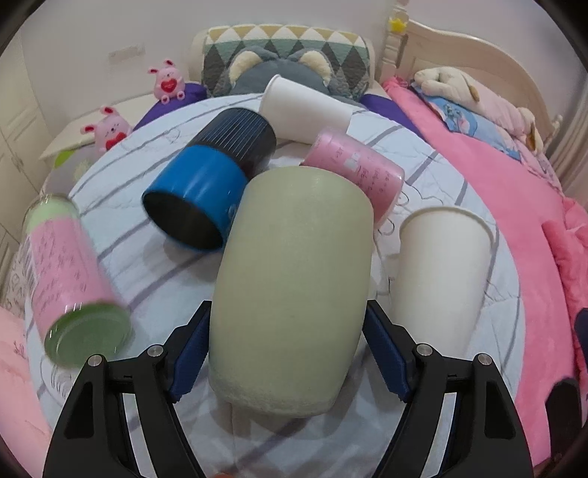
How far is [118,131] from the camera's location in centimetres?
35.7

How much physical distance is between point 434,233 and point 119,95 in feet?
4.993

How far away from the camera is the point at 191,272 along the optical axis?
0.147 metres

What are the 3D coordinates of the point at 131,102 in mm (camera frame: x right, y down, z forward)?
(-863, -741, 843)

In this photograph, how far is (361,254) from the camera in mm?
96

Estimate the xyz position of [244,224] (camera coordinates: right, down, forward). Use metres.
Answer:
(-0.021, -0.006, 0.098)

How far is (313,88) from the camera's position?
65.5 centimetres

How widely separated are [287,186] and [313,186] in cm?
1.1

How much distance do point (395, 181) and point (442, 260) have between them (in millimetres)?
63

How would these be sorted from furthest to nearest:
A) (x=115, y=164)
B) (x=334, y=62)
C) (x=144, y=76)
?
1. (x=144, y=76)
2. (x=334, y=62)
3. (x=115, y=164)

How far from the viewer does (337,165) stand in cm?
14.1

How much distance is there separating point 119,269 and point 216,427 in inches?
5.23

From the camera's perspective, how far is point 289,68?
614 millimetres

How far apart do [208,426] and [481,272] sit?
7.16 inches

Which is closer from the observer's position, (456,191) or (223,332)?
(223,332)

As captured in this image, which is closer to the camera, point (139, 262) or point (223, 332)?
point (223, 332)

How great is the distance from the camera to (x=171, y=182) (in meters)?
0.113

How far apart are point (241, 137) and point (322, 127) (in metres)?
0.087

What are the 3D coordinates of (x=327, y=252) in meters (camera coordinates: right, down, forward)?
(0.013, 0.005, 0.087)

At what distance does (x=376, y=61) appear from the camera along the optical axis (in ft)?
2.617

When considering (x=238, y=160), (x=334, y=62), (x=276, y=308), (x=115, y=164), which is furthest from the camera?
(x=334, y=62)

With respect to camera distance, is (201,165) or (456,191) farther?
(456,191)

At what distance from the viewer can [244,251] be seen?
3.54 inches
